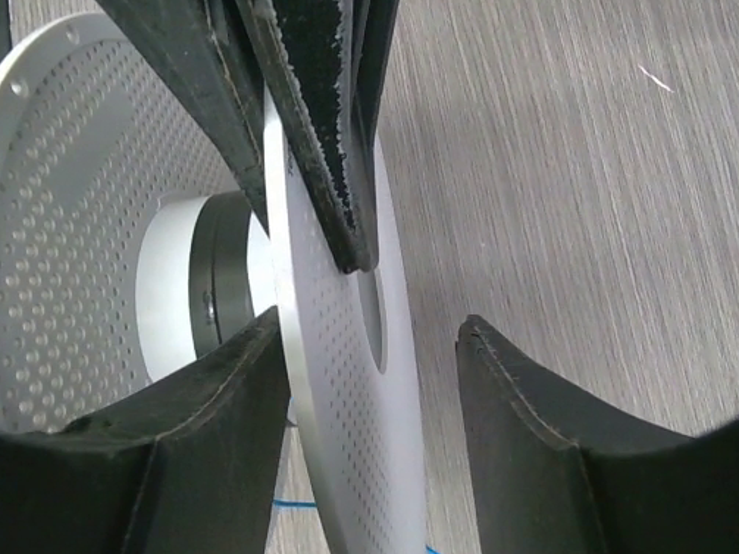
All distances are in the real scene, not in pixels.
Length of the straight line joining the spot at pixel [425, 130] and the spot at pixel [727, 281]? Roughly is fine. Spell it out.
one hundred ninety-four millimetres

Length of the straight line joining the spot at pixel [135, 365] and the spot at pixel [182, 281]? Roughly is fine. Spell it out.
twenty-six millimetres

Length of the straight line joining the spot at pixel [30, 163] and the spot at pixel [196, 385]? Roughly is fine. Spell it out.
seventy-three millimetres

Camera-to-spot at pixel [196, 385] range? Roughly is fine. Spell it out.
ninety-five millimetres

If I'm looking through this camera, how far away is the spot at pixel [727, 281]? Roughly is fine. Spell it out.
three hundred twenty-one millimetres

